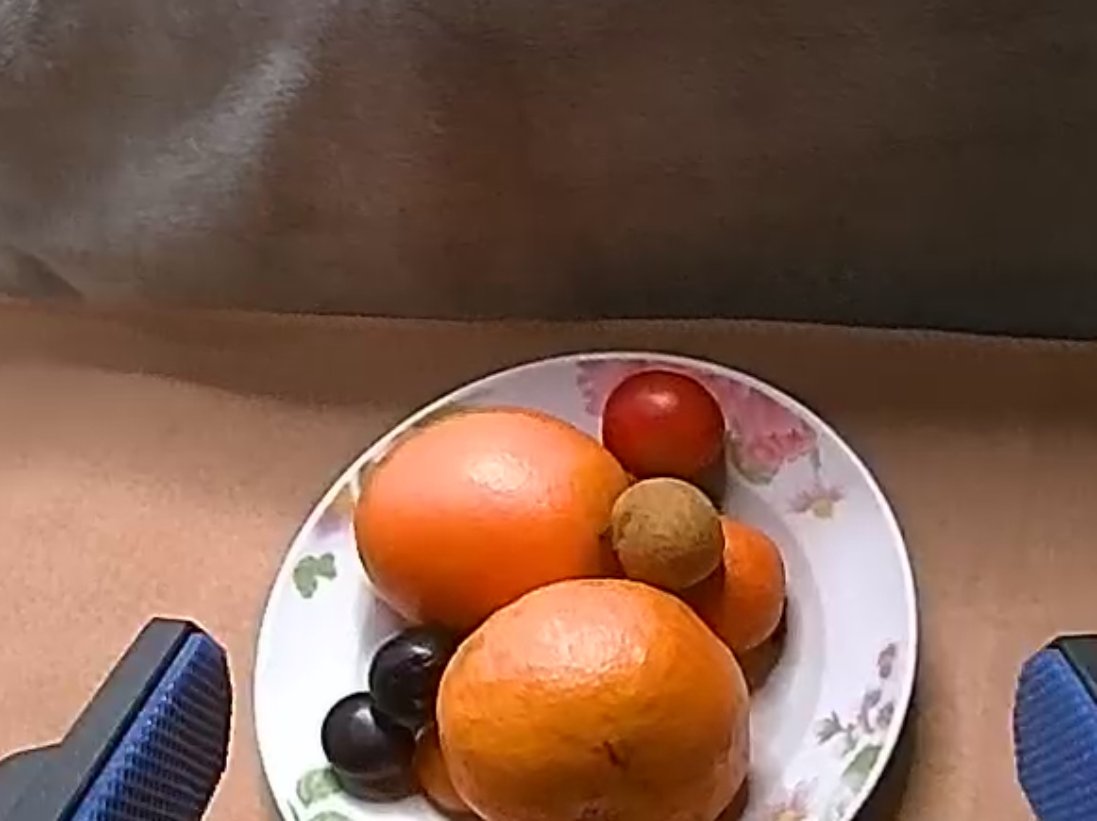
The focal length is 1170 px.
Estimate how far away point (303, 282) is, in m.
0.377
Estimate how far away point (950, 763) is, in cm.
27.5
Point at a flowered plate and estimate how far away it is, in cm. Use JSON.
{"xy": [852, 653], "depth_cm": 28.2}
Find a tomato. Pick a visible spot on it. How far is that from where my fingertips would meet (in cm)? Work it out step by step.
Where the fingertips would meet: at (624, 651), depth ≈ 12.9 cm
Tomato: at (663, 421), depth ≈ 31.4 cm
Ahead = object depth - fingertip depth = 31.4 - 12.9 = 18.5 cm
Right of the fingertips ≈ 1.2 cm
Down from the fingertips ≈ -1.2 cm
Total distance = √(ahead² + right² + down²) = √(18.5² + 1.2² + (-1.2)²) = 18.6 cm
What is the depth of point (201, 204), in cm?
35.8
